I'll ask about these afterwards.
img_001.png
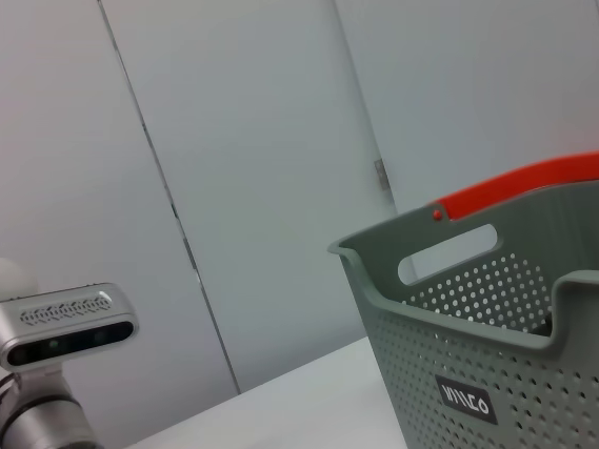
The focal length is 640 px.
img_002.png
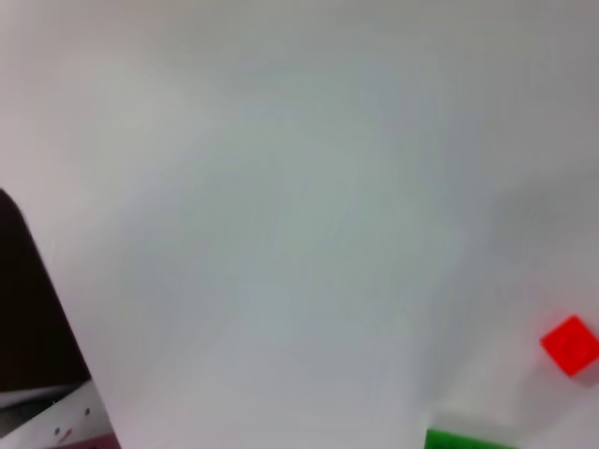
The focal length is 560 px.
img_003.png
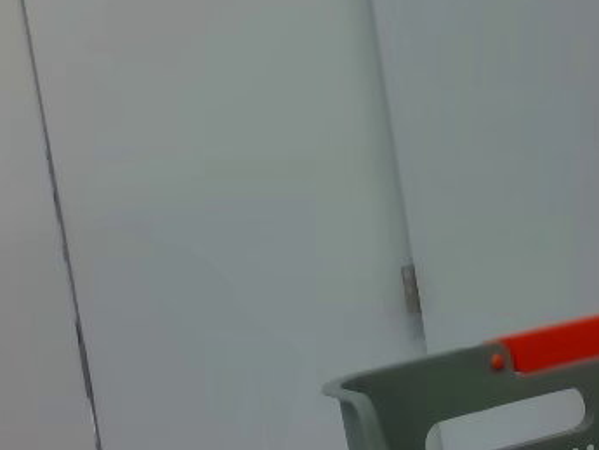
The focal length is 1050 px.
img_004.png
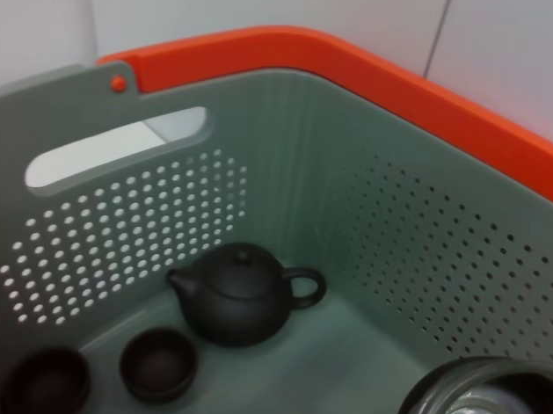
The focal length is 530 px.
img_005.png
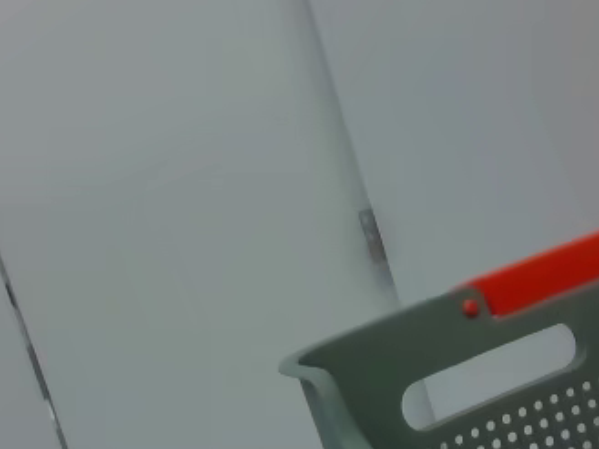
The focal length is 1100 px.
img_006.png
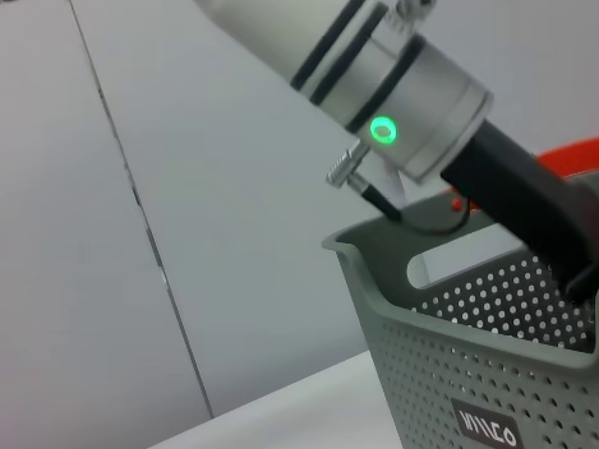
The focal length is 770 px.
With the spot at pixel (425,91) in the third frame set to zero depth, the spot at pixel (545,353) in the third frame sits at -10.6 inches.
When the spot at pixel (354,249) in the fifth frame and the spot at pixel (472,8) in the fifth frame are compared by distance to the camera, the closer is the spot at pixel (472,8) in the fifth frame.
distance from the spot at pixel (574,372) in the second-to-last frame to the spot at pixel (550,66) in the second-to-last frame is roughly 7.9 inches
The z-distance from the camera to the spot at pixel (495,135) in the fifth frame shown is 30.0 inches.
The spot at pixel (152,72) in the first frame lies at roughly 34.1 inches from the camera.
